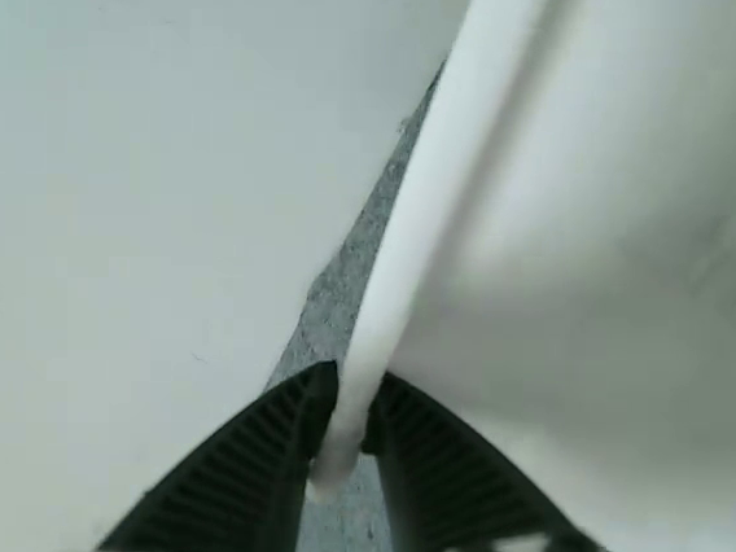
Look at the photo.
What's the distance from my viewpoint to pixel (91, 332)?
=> About 31.4 centimeters from the camera.
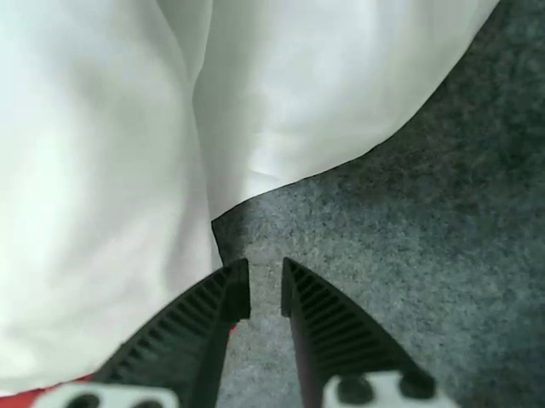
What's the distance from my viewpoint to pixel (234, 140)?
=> About 16.0 centimeters from the camera.
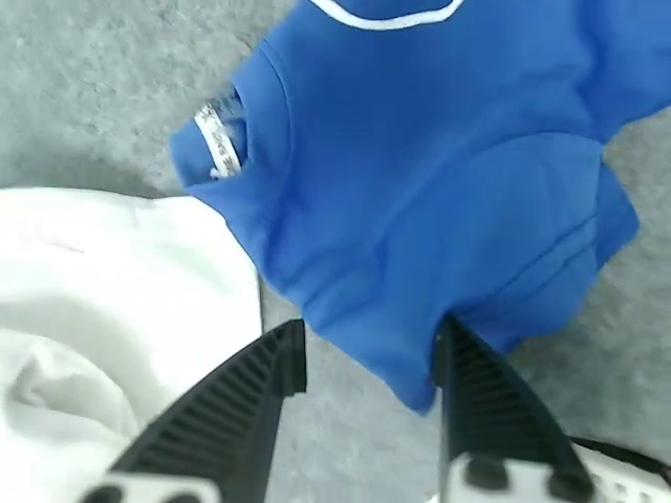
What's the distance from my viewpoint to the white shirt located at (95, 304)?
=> About 24.1 centimeters from the camera.
